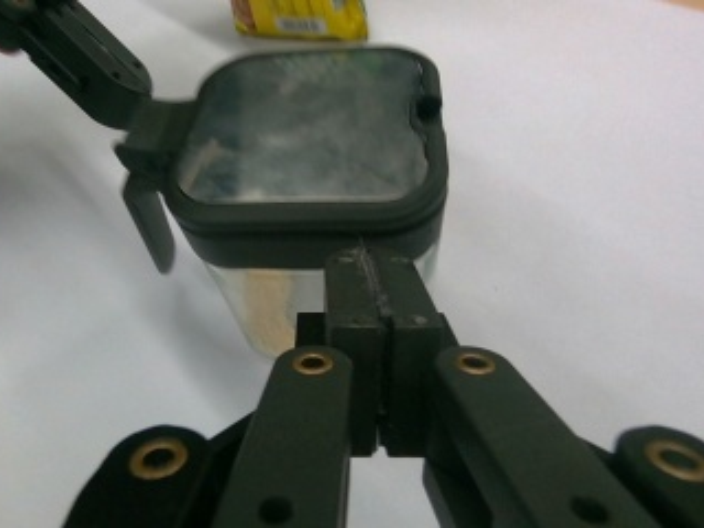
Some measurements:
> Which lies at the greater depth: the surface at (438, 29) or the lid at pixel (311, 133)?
The surface at (438, 29)
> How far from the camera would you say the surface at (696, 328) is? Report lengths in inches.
7.3 inches
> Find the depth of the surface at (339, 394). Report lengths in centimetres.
6.4 centimetres
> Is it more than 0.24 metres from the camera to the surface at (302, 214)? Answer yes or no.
No
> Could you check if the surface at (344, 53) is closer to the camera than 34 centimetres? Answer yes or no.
Yes
